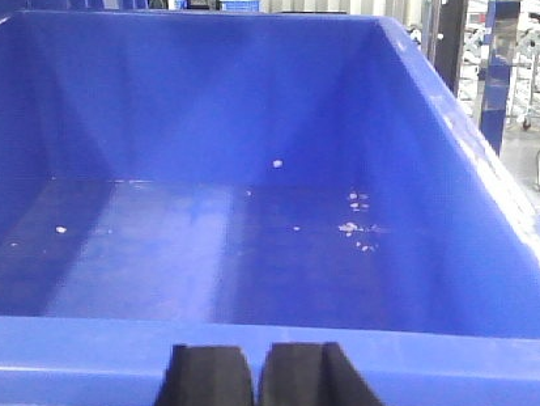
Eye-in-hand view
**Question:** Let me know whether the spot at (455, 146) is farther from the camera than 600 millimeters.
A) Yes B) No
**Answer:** B)

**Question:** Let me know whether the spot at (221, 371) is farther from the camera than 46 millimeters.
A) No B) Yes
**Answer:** B)

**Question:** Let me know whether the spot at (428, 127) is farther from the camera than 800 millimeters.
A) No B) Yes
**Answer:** A)

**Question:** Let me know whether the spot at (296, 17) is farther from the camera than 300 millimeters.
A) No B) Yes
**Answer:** B)

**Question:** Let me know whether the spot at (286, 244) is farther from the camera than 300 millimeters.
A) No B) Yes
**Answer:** B)

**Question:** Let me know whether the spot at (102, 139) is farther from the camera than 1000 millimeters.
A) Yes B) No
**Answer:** B)

